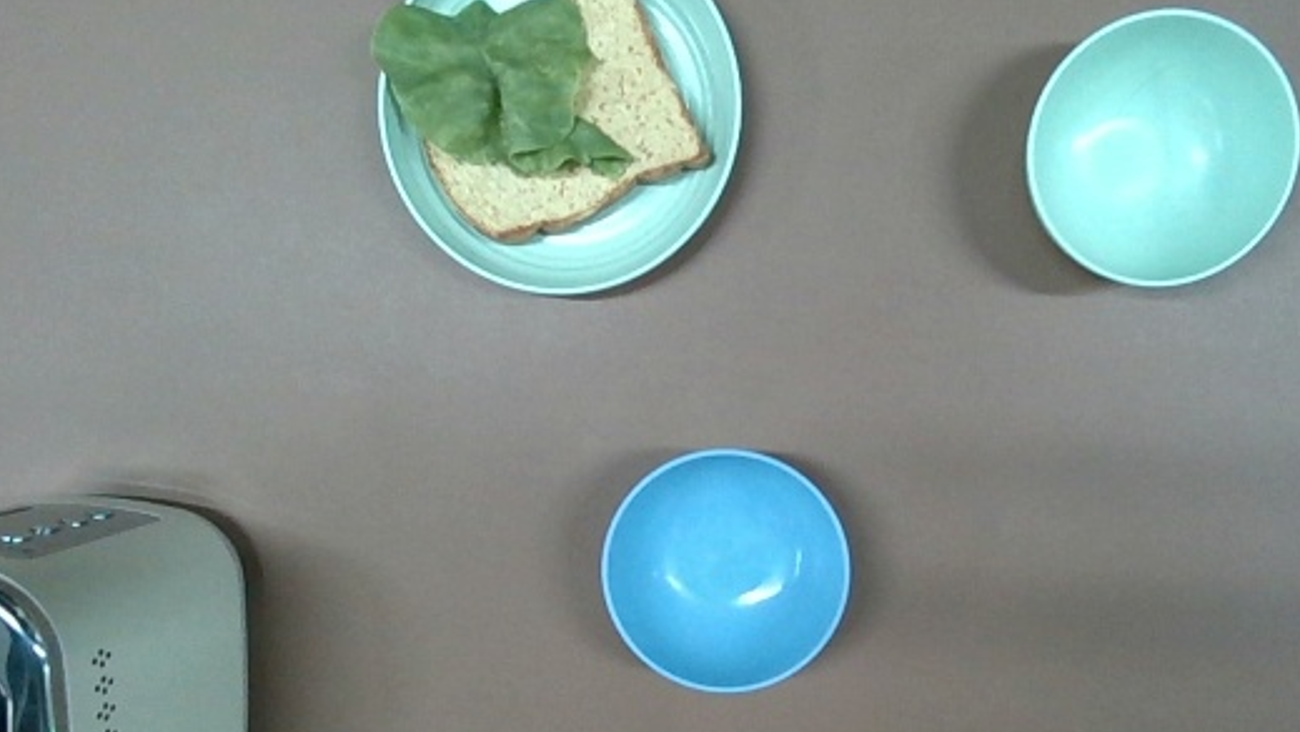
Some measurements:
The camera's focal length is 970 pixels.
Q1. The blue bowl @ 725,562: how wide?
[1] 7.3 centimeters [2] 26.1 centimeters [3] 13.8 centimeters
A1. [3]

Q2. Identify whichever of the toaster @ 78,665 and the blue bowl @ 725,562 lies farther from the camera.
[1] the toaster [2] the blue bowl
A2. [2]

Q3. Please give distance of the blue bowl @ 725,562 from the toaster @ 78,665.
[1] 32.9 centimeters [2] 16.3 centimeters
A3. [1]

